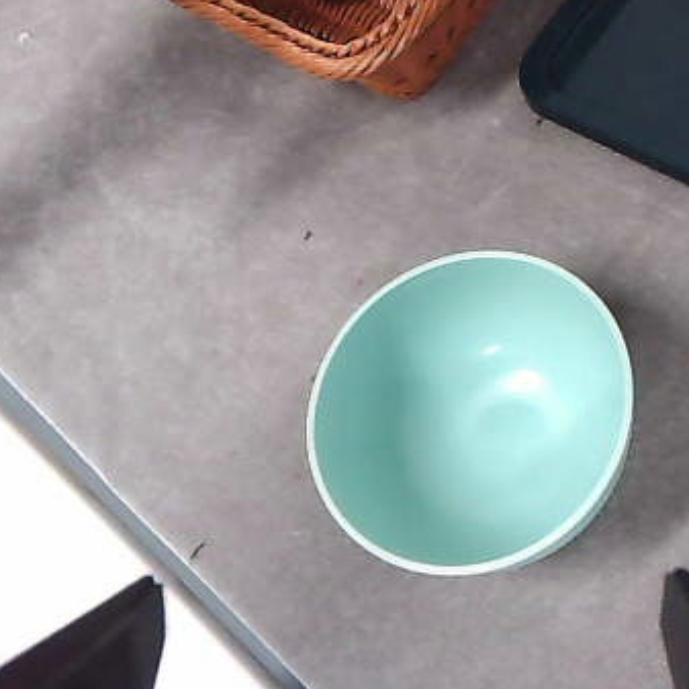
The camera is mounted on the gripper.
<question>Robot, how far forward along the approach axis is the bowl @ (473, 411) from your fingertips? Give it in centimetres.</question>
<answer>24 centimetres.</answer>
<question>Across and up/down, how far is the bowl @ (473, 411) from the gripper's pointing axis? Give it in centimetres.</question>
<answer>It's 2 centimetres right and 8 centimetres down.</answer>
